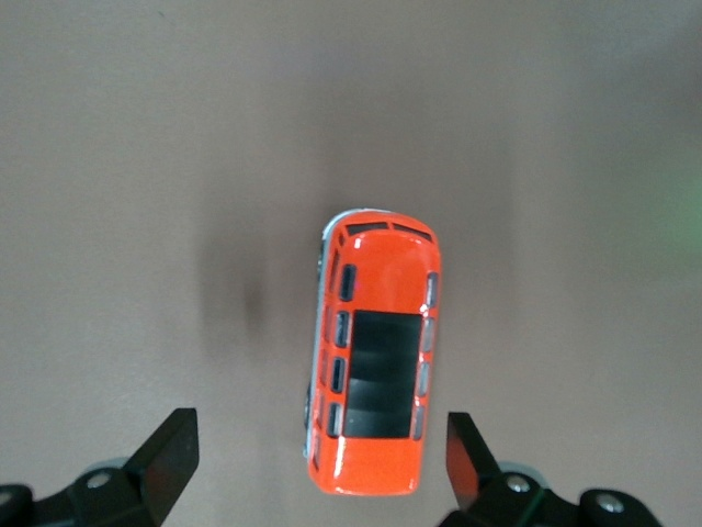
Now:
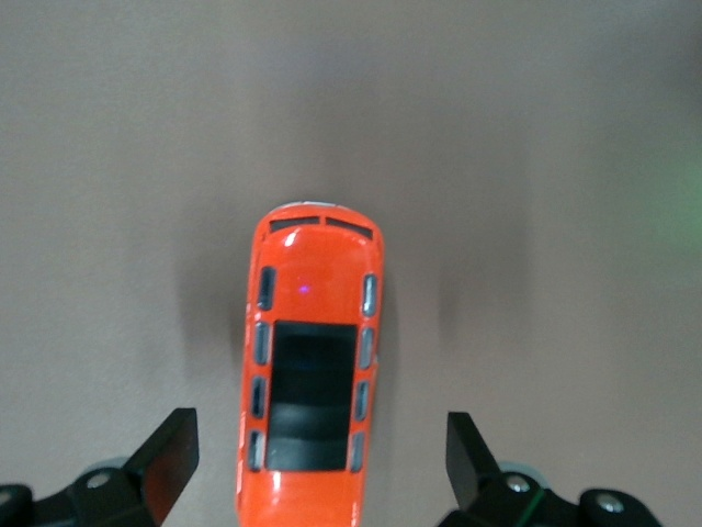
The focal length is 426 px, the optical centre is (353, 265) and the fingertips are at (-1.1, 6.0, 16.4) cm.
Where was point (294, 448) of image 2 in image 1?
[367, 418]
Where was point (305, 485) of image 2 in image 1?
[375, 450]
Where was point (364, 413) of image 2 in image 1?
[425, 390]
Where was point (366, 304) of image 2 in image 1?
[428, 298]
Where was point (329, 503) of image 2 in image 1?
[394, 465]
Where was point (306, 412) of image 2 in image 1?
[378, 388]
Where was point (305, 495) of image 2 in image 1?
[374, 459]
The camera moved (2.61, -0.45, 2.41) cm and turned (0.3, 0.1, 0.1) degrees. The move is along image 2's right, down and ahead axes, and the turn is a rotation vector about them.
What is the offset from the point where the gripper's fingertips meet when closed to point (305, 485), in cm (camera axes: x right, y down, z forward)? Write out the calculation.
Same point in image 1: (375, 450)
Lens distortion: small
Without the rotation = (375, 450) rotated by (-0.3, -0.1, -0.1) degrees = (375, 453)
Disparity in x = 375 - 305 = 70 px
Pixels from centre = 375 - 353 = 22 px
Depth = (focal length · move right - pixels from centre · move ahead) / disparity = (426 · 2.61 - 22 · 2.41) / 70 = (1111.86 - 53.02) / 70 = 1058.84 / 70 = 15.1 cm
Right of the camera = (x - centre x) · depth / focal length = (305 - 353) · 15.1 / 426 = -1.7 cm
Down from the camera = (y - centre y) · depth / focal length = (485 - 265) · 15.1 / 426 = 7.8 cm
From the fingertips = (right, down, depth) - fingertips = (-1.7, 7.8, 15.1) - (-1.1, 6.0, 16.4) = (-0.6, 1.8, -1.3) cm
Between the fingers? maybe
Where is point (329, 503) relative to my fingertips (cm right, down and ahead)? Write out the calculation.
Same point in image 1: (394, 465)
Lens distortion: small
Without the rotation = (394, 465) rotated by (-0.3, -0.1, -0.1) degrees = (394, 468)
Disparity in x = 394 - 329 = 65 px
Pixels from centre = 394 - 353 = 41 px
Depth = (focal length · move right - pixels from centre · move ahead) / disparity = (426 · 2.61 - 41 · 2.41) / 65 = (1111.86 - 98.81) / 65 = 1013.05 / 65 = 15.6 cm
Right of the camera = (x - centre x) · depth / focal length = (329 - 353) · 15.6 / 426 = -0.9 cm
Down from the camera = (y - centre y) · depth / focal length = (503 - 265) · 15.6 / 426 = 8.7 cm
From the fingertips = (right, down, depth) - fingertips = (-0.9, 8.7, 15.6) - (-1.1, 6.0, 16.4) = (0.2, 2.7, -0.8) cm
Between the fingers? no
